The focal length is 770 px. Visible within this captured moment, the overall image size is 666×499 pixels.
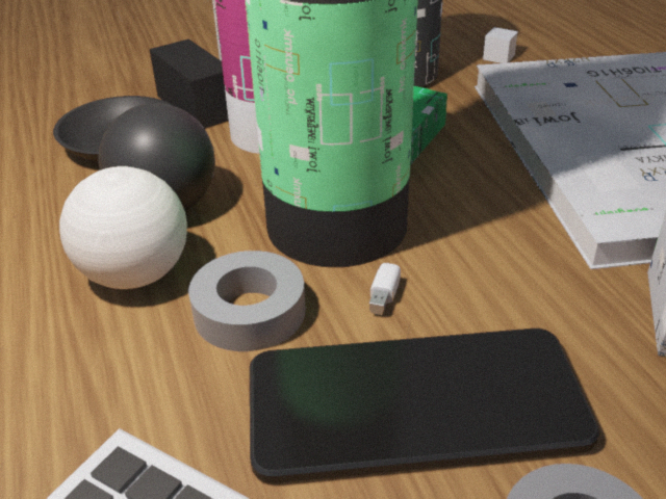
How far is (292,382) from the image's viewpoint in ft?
1.195

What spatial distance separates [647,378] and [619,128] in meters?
0.224

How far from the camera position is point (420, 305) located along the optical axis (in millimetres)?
418

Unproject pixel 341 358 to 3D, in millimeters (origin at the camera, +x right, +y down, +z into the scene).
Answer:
(4, 53, 376)

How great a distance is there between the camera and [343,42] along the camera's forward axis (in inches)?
14.27

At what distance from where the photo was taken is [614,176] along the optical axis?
0.482 m

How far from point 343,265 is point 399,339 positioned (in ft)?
0.244

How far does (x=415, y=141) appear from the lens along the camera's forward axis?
53.0 centimetres

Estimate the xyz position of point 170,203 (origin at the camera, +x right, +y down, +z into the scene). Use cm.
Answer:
(-8.7, -2.5, 41.0)

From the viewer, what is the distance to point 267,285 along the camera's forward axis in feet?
1.384

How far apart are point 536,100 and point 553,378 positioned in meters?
0.274

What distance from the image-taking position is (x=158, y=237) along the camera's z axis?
40.1cm

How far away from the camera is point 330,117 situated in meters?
0.386

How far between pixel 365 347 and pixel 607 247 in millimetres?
158

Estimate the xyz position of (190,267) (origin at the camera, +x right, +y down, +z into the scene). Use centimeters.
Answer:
(-8.3, 1.1, 44.9)

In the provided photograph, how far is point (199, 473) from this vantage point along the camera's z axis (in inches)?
12.53
